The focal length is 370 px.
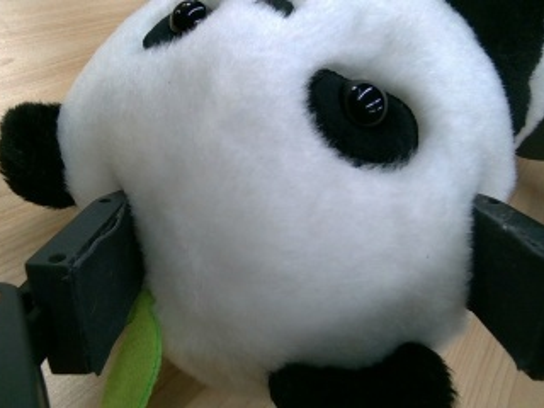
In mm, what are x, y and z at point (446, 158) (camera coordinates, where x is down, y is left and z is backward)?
(-9, -36, -78)

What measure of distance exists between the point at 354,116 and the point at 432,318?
0.04m

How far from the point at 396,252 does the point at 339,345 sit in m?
0.02

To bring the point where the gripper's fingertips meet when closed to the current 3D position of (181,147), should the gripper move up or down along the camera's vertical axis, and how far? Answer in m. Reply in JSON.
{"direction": "up", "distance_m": 0.021}

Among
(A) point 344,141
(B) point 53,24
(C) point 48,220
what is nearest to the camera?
(A) point 344,141

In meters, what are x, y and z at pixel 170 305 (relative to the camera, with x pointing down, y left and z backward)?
(0.024, 0.025, -0.088)

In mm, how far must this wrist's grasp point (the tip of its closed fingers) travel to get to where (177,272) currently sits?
40

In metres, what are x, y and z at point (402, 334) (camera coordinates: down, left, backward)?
(0.026, -0.026, -0.076)

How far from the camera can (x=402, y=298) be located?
0.244ft

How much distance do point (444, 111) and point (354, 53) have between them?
0.87 inches

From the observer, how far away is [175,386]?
0.397 ft

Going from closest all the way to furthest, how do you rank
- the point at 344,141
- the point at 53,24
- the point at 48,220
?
the point at 344,141 < the point at 48,220 < the point at 53,24

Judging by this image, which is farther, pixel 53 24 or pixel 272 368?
pixel 53 24

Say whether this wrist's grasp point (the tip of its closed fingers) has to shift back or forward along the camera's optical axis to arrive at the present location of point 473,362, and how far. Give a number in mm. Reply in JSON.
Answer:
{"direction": "forward", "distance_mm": 55}

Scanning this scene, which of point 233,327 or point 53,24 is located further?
point 53,24

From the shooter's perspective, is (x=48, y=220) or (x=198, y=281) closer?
(x=198, y=281)

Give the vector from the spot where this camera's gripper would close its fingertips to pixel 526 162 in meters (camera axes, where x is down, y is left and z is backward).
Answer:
(-0.040, -0.195, -0.184)

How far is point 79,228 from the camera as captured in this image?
0.241ft

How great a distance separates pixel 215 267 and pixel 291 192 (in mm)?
23

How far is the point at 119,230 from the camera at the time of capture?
8.0cm

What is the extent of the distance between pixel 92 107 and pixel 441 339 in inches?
3.83

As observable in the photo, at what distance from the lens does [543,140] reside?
15.3cm

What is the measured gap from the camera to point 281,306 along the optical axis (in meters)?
0.07

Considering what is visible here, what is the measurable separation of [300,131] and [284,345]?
4.5 centimetres

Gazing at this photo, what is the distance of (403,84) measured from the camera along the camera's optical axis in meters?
0.08

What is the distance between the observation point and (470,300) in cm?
8.2

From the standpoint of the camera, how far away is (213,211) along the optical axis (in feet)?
0.25
